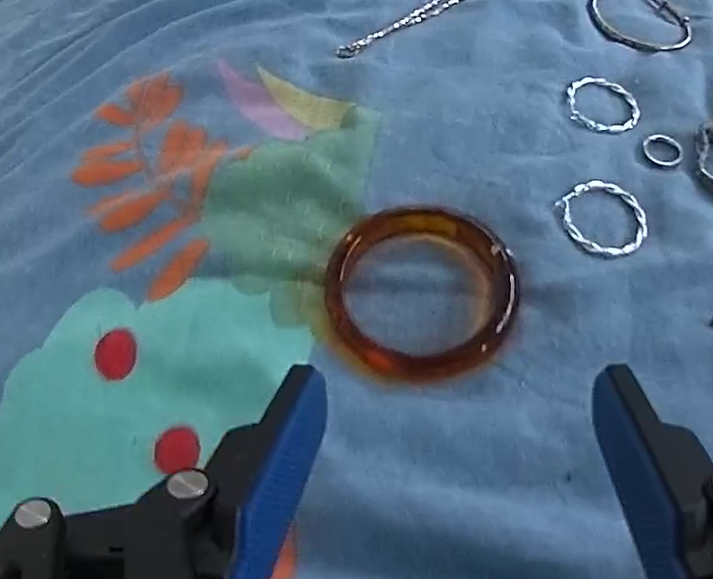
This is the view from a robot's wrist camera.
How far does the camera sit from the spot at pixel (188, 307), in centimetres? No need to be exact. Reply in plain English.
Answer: The depth of the spot at pixel (188, 307) is 23 centimetres.
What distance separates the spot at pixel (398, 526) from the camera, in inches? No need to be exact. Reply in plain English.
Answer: Along the camera's viewing axis, the spot at pixel (398, 526) is 7 inches out.
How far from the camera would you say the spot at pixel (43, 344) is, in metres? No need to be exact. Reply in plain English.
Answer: The spot at pixel (43, 344) sits 0.23 metres from the camera.
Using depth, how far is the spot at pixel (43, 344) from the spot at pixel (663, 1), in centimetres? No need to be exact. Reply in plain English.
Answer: The spot at pixel (663, 1) lies at a distance from the spot at pixel (43, 344) of about 42 centimetres.
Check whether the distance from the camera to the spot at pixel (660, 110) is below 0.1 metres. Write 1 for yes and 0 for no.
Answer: 0
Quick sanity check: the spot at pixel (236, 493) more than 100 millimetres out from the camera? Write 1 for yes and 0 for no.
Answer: 0
